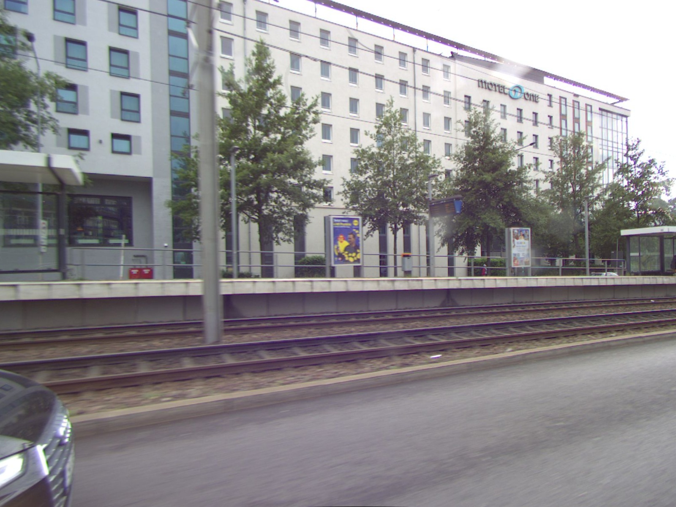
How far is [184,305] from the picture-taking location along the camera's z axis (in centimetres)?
1205

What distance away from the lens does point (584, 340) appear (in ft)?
22.0

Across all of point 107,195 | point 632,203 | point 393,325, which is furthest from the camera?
point 632,203

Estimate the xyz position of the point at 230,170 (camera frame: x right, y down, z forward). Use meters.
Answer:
(-3.63, -2.71, 14.43)

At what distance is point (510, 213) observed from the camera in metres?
32.4

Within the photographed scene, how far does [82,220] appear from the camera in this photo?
1197 inches

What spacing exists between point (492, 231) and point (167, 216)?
24.2 metres

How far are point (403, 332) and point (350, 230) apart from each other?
7496mm

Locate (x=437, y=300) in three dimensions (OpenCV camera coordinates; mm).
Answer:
(3873, 1750, 15944)

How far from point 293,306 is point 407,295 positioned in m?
4.44

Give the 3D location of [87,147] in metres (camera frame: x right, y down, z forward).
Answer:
(-16.62, -6.76, 28.68)

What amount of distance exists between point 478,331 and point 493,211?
24.0m

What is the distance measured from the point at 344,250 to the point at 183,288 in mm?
6561

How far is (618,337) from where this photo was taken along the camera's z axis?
7.20 m

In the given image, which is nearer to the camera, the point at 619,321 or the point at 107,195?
the point at 619,321

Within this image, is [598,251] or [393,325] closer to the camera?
[393,325]

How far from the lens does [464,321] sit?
11162 mm

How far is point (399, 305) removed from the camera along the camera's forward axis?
15.2 metres

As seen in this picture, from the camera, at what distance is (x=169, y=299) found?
1189 centimetres

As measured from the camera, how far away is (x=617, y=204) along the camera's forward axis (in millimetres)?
37248

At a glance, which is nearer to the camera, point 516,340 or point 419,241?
point 516,340

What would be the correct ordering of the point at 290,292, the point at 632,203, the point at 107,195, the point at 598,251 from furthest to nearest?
1. the point at 598,251
2. the point at 632,203
3. the point at 107,195
4. the point at 290,292

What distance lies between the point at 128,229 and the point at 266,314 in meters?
23.3
